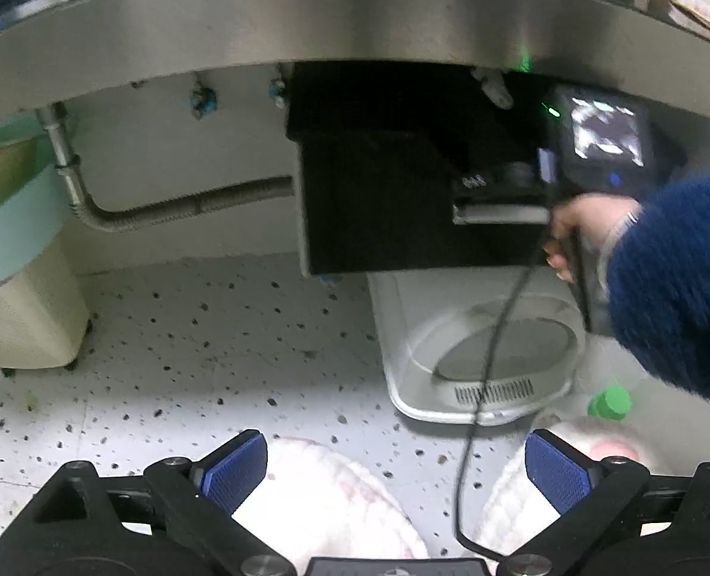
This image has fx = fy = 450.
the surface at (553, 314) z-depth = 62.9 centimetres.
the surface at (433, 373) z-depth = 68.5 centimetres.
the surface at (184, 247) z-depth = 108.5 centimetres.
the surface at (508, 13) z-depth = 25.6 centimetres.
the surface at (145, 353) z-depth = 92.3 centimetres.
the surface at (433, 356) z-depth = 65.3 centimetres.
